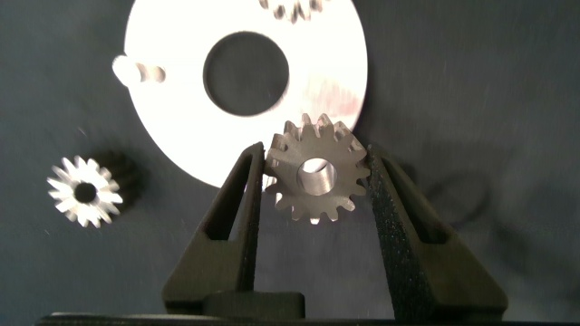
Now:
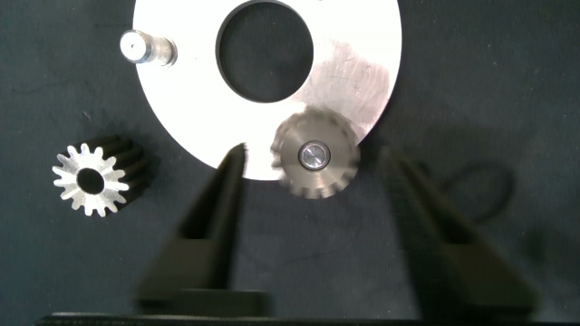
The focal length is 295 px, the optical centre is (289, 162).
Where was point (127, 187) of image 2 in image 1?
[120, 200]
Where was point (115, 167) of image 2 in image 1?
[109, 180]
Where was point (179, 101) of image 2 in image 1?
[169, 119]
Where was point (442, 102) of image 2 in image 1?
[407, 119]
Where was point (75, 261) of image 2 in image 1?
[69, 270]
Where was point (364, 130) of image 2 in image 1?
hidden
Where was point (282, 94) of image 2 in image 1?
[261, 109]
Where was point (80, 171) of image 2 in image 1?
[76, 185]
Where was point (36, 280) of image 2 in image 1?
[30, 289]
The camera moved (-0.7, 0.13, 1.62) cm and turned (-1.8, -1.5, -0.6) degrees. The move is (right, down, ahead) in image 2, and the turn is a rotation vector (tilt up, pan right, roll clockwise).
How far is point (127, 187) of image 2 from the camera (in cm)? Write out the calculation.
In image 1: (120, 200)
Lens distortion: small
With the camera's turn undone = (120, 200) rotated by (1.8, 1.5, 0.6) degrees = (130, 188)
Shift in x = 130 - 127 = 3 px, too small to triangulate
Depth ≈ 15.8 cm
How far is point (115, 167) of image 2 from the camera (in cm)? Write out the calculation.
In image 1: (109, 180)
Lens distortion: small
With the camera's turn undone = (109, 180) rotated by (1.8, 1.5, 0.6) degrees = (120, 169)
Shift in x = 120 - 115 = 5 px, too small to triangulate
Depth ≈ 15.6 cm
